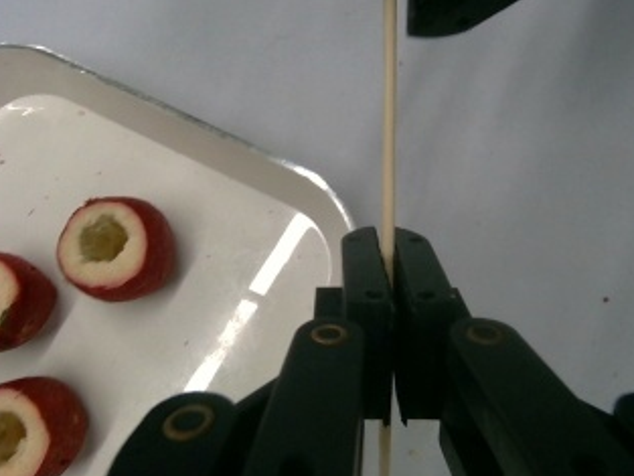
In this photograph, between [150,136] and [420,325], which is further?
[150,136]

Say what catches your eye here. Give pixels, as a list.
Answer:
- skewer (389, 118)

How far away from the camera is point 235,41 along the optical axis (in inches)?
6.30

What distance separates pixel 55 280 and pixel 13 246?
0.019 meters

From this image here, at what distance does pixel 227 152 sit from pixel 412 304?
85 millimetres

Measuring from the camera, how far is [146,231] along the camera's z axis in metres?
0.124

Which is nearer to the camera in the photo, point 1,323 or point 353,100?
point 1,323

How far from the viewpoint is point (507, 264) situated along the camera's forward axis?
0.136 metres

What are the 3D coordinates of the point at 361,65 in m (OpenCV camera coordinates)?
(0.016, -0.061, 0.154)

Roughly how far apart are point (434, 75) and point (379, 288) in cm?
10.2

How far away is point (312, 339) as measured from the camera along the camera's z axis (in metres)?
0.069

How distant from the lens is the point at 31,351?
0.455ft

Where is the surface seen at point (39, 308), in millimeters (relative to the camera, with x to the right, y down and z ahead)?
(-80, 21, 130)

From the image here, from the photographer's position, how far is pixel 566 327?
0.131 m

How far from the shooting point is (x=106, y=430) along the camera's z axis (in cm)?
13.3

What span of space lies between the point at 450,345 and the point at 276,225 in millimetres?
84

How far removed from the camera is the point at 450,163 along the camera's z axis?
0.474ft
